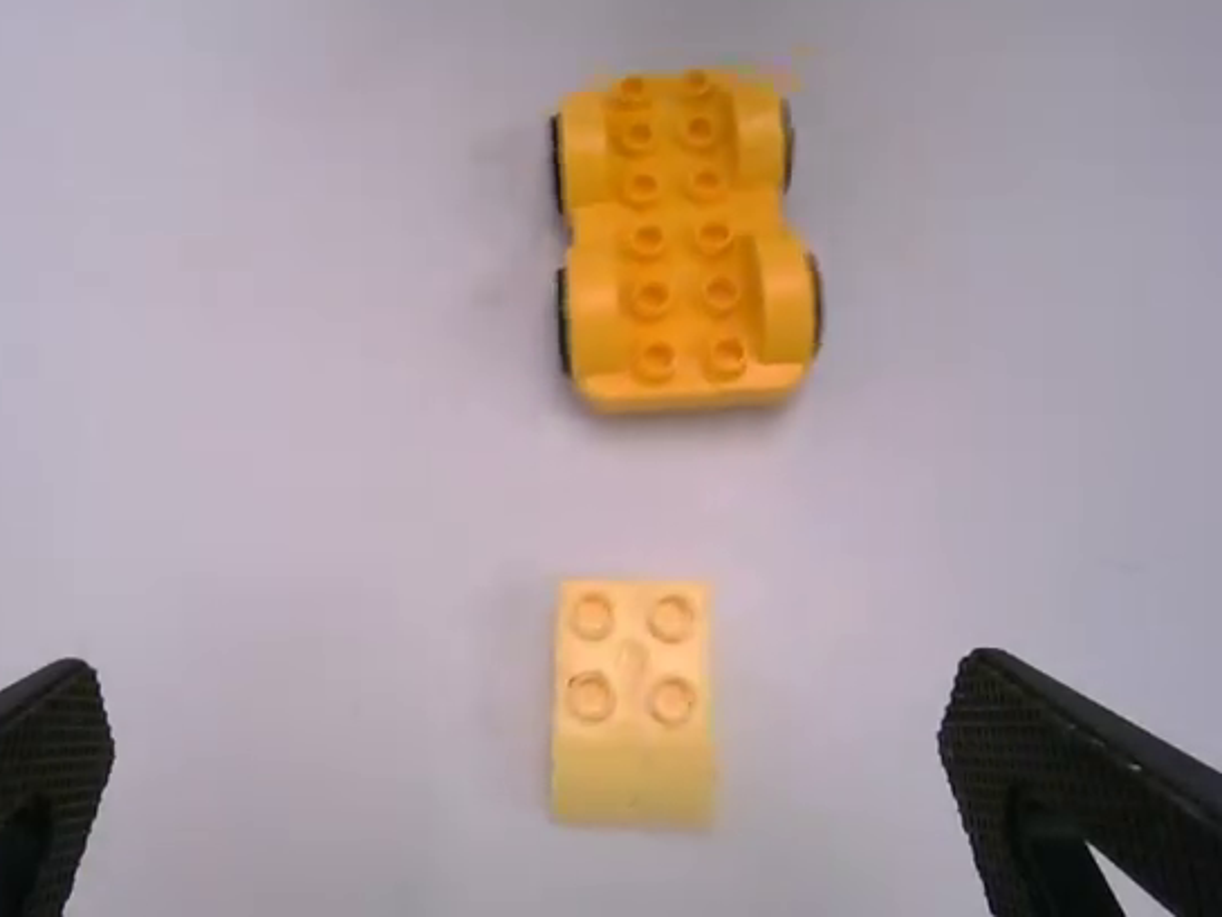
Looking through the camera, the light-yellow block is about 6.8 inches away.
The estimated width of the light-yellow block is 1.2 inches.
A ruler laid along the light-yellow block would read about 1.9 inches.
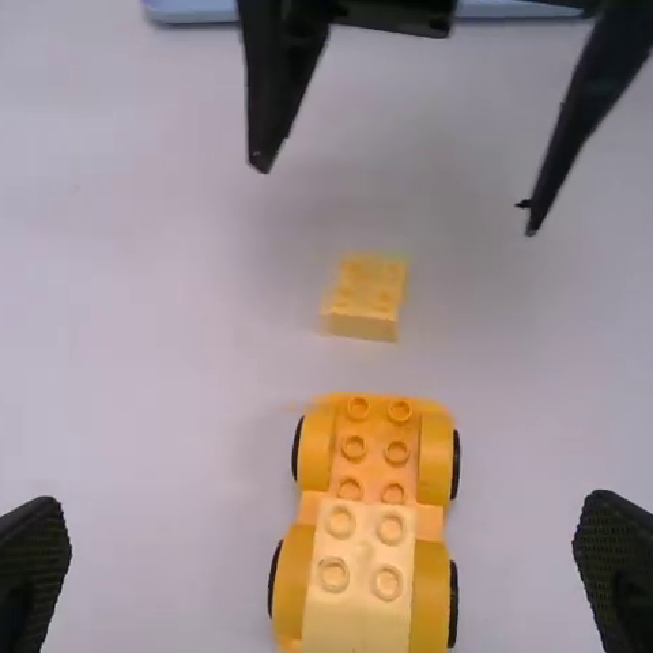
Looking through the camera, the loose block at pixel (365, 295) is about 9.8 inches away.
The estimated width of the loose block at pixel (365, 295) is 1.4 inches.
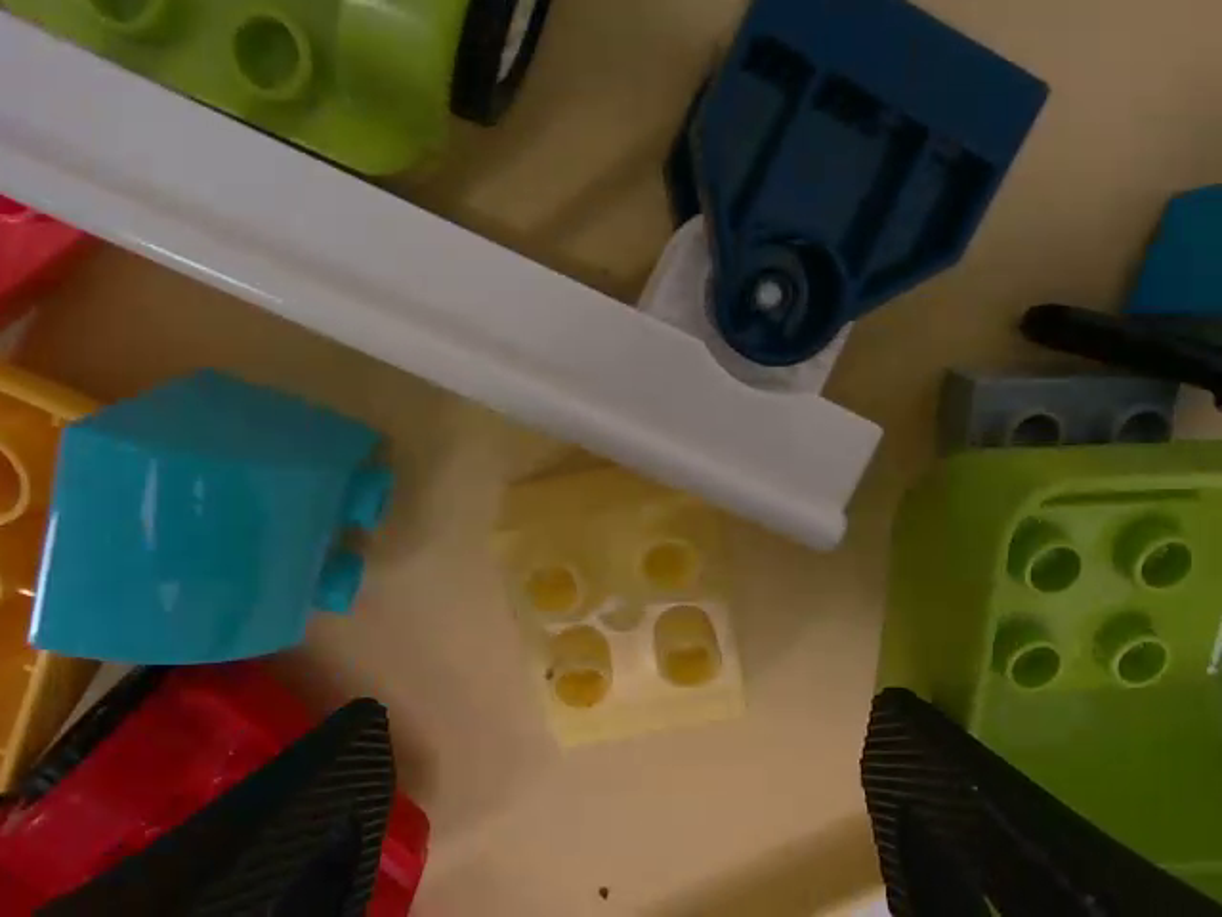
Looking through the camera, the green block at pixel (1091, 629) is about 3.5 inches away.
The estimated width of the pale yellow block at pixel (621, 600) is 1.3 inches.
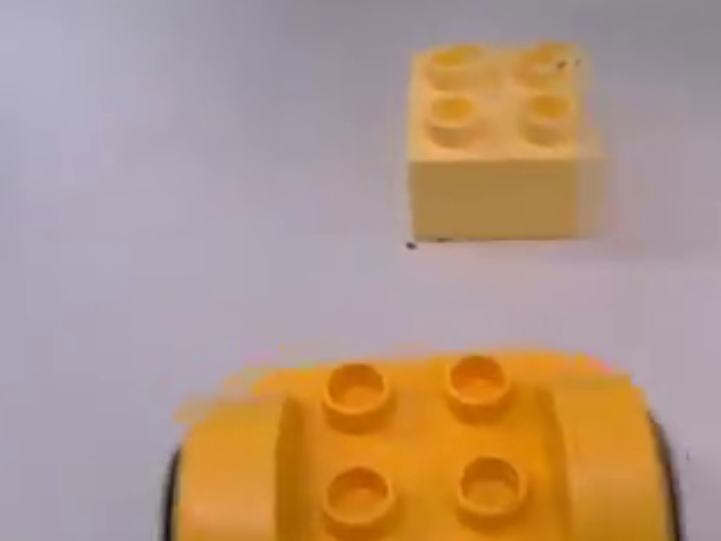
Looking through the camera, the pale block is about 6.2 inches away.
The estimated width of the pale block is 1.3 inches.
